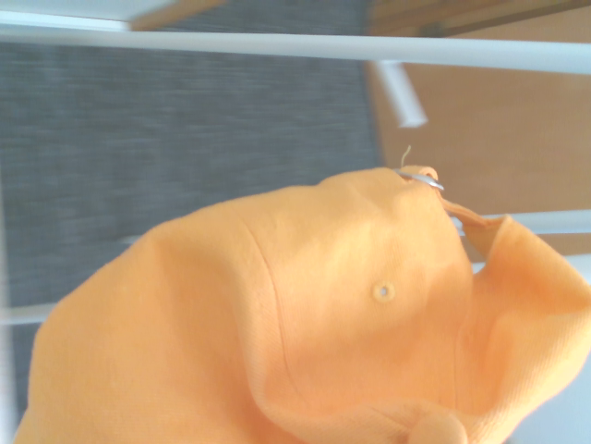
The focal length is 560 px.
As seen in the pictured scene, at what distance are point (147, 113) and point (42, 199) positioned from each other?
322 millimetres

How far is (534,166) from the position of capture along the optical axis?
1.83 meters

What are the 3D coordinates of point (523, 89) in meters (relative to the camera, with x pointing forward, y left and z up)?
(1.808, -0.724, 0.408)

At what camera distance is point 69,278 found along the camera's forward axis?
1.19 metres

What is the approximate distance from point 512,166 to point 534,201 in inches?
5.30

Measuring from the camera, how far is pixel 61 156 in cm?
118.3

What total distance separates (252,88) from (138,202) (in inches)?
19.84

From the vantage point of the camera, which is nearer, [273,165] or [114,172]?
[114,172]

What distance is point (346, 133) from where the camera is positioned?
1.97 meters

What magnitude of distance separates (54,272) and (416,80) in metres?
1.45

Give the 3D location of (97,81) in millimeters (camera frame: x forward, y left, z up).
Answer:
(1240, 437, 296)

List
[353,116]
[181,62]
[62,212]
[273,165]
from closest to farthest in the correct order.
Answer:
[62,212]
[181,62]
[273,165]
[353,116]

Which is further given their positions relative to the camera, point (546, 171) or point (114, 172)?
point (546, 171)

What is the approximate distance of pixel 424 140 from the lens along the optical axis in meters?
2.11

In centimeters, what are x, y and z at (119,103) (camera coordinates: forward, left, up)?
(127.9, 40.2, 25.8)

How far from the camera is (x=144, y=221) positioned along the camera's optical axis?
132.9 centimetres

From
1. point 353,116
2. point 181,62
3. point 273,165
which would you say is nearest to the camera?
point 181,62

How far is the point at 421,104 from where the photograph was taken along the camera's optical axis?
208.8 cm

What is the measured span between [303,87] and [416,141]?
22.45 inches

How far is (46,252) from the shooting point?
1.16m

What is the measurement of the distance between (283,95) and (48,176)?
2.553 ft

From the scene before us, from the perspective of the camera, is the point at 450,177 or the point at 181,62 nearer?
the point at 181,62

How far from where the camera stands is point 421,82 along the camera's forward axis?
2.06m
